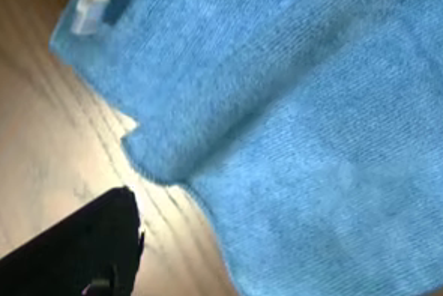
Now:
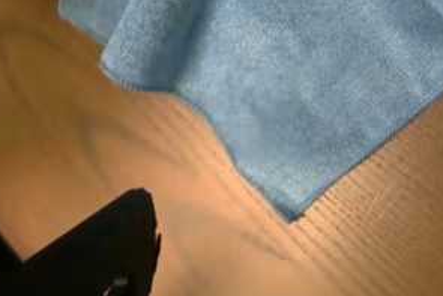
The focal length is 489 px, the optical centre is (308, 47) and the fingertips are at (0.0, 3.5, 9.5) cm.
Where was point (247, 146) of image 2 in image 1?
[255, 263]
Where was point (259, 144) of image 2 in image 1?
[272, 266]
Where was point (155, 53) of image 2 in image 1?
[195, 150]
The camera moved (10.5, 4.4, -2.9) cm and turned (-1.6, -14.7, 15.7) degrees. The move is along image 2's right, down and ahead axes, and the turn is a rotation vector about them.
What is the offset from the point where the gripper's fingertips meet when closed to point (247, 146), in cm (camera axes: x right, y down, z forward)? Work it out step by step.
Match in image 1: (255, 263)
Lens distortion: small
Without the rotation = (255, 263) rotated by (1.6, 14.7, -15.7) degrees = (439, 240)
Disparity in x = 439 - 247 = 192 px
Pixels from centre = 439 - 308 = 131 px
Depth = (focal length * move right - pixels from centre * move ahead) / disparity = (489 * 10.5 - 131 * (-2.9)) / 192 = (5134.5 - (-379.9)) / 192 = 5514.4 / 192 = 28.7 cm
Right of the camera = (x - centre x) * depth / focal length = (247 - 308) * 28.7 / 489 = -3.6 cm
Down from the camera = (y - centre y) * depth / focal length = (146 - 47) * 28.7 / 489 = 5.8 cm
Offset = (right, down, depth) - fingertips = (-3.6, 5.8, 28.7) - (0.0, 3.5, 9.5) = (-3.6, 2.3, 19.2) cm
Would the fingertips close on that exact spot? no
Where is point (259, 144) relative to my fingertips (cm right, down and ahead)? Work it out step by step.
Match in image 1: (272, 266)
Lens distortion: small
Without the rotation = (272, 266) rotated by (1.6, 14.7, -15.7) degrees = (457, 240)
Disparity in x = 457 - 259 = 198 px
Pixels from centre = 457 - 308 = 149 px
Depth = (focal length * move right - pixels from centre * move ahead) / disparity = (489 * 10.5 - 149 * (-2.9)) / 198 = (5134.5 - (-432.1)) / 198 = 5566.6 / 198 = 28.1 cm
Right of the camera = (x - centre x) * depth / focal length = (259 - 308) * 28.1 / 489 = -2.8 cm
Down from the camera = (y - centre y) * depth / focal length = (144 - 47) * 28.1 / 489 = 5.6 cm
Offset = (right, down, depth) - fingertips = (-2.8, 5.6, 28.1) - (0.0, 3.5, 9.5) = (-2.8, 2.1, 18.6) cm
Would the fingertips close on that exact spot? no
